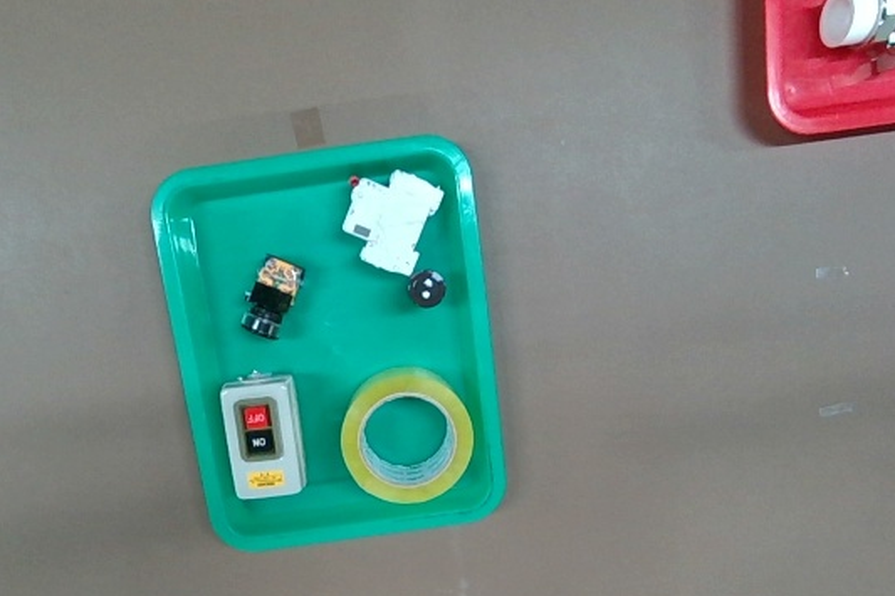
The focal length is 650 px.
Q: Is the green tray seen at (222,215) farther from the left or right edge of the photo?
A: right
Q: If someone subtracted the length of the tape from the length of the green tray seen at (222,215) and got a positive number, did they make an error?
A: no
Q: Want the green tray seen at (222,215) closer to the image centre? Push it from which side, left or right?
A: left
